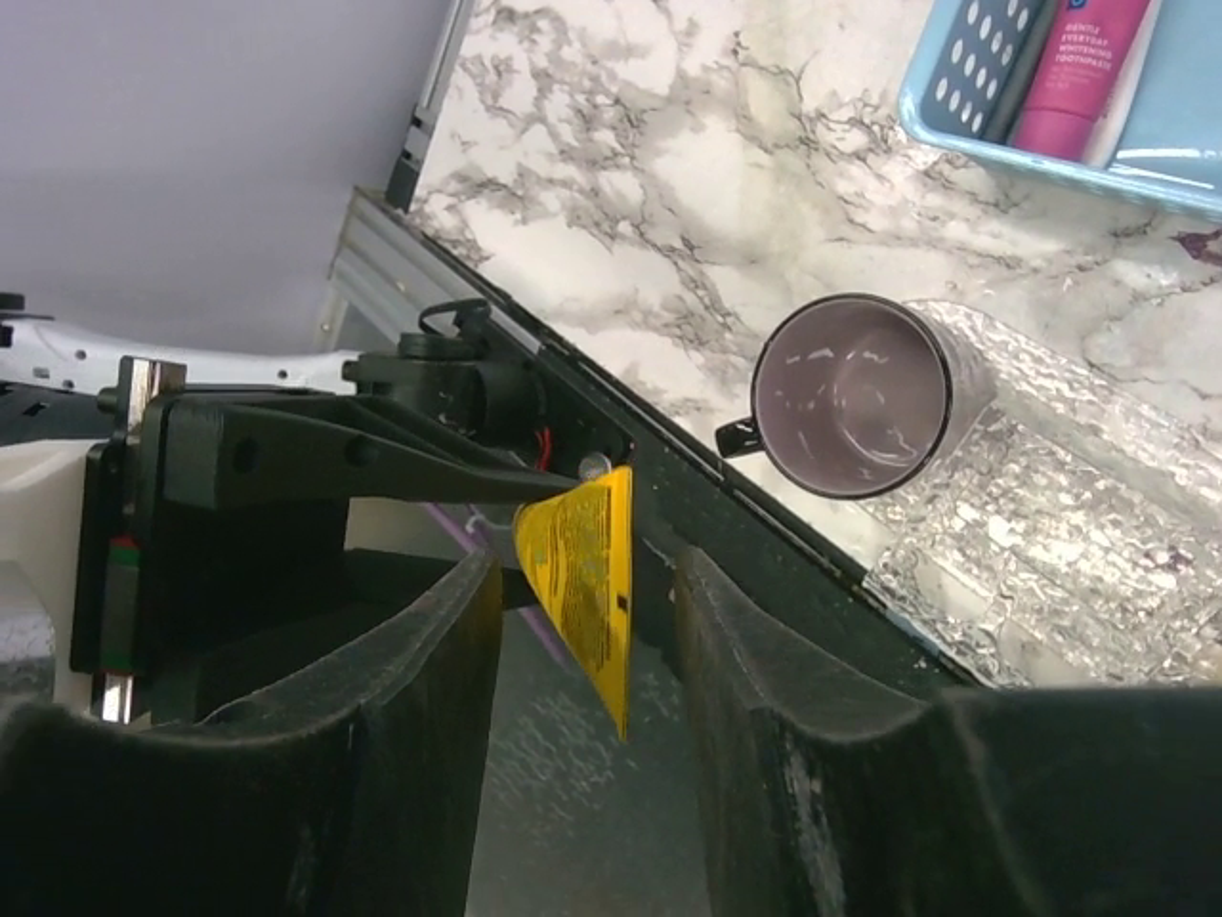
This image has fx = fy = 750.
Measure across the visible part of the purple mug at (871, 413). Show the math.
Real size ≈ 9.2 cm
Endpoints: (762, 352), (944, 454)
Size in pixels = √((944 - 762)² + (454 - 352)²) = 209 px
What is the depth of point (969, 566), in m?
0.379
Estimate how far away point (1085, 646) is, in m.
0.349
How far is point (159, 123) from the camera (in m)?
0.548
